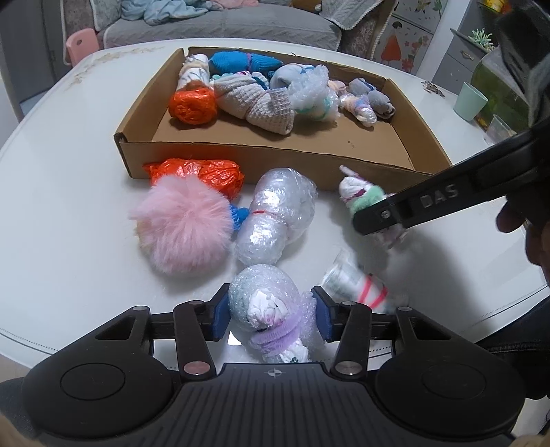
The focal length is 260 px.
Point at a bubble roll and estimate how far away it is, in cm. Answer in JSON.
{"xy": [275, 220], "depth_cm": 16.2}
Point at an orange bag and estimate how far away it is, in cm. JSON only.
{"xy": [203, 175], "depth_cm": 16.9}
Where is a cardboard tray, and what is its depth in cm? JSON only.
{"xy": [261, 159], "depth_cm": 18.6}
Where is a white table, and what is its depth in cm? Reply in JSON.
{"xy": [69, 144], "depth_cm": 21.8}
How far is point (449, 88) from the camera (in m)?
1.047
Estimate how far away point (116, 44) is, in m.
0.745
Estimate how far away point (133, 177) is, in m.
0.198
